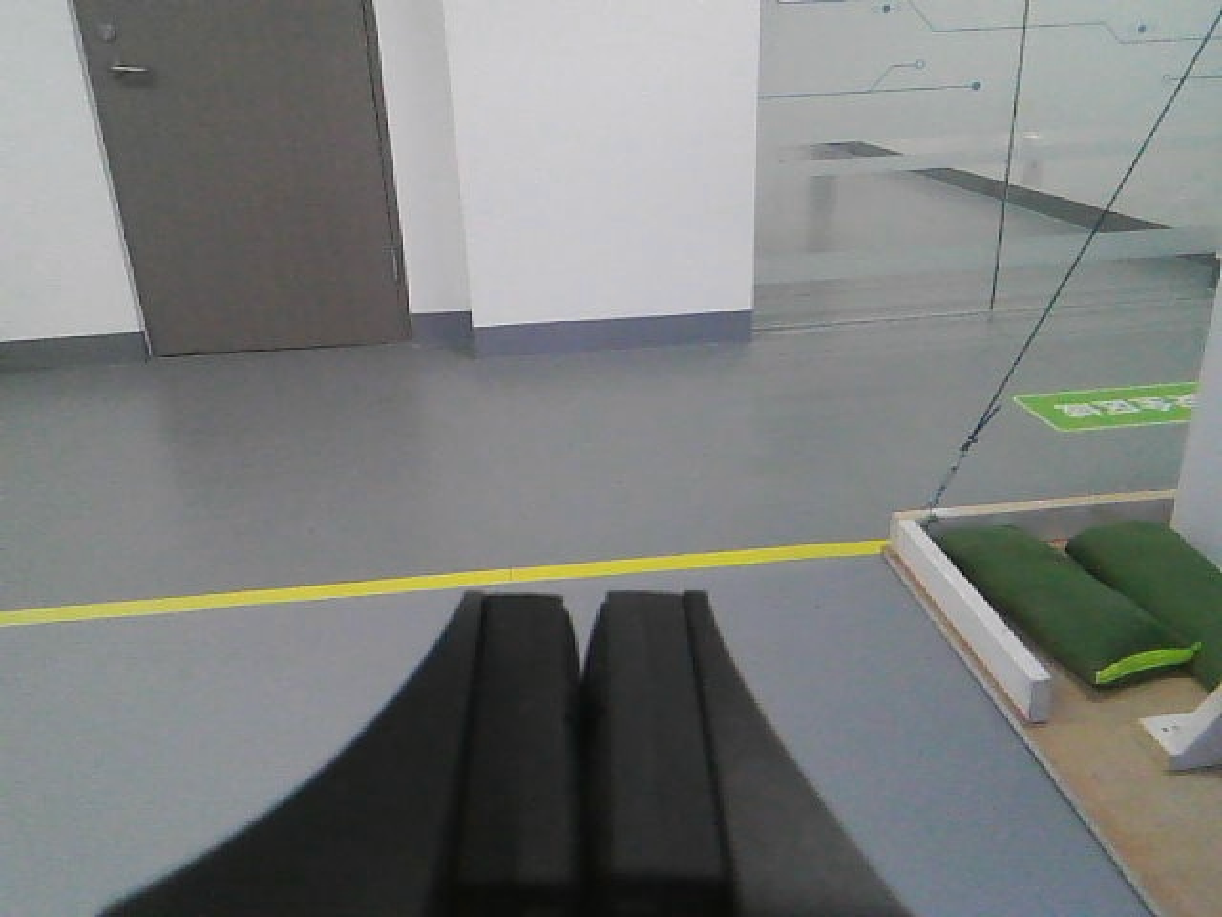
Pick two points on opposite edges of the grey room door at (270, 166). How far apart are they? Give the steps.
Actual size: about 90.9 cm
Endpoints: (114, 185), (390, 152)
Size in the image = sqrt((390 - 114)^2 + (185 - 152)^2) = 278 px
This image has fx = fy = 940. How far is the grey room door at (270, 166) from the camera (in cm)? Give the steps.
Distance = focal length * actual size / size in the image = 940 * 90.9 / 278 = 307.4 cm
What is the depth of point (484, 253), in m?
3.06
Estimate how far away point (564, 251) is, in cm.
307.3
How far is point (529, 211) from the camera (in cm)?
301.7
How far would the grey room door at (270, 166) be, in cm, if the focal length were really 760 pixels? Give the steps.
Distance = focal length * actual size / size in the image = 760 * 90.9 / 278 = 248.5 cm
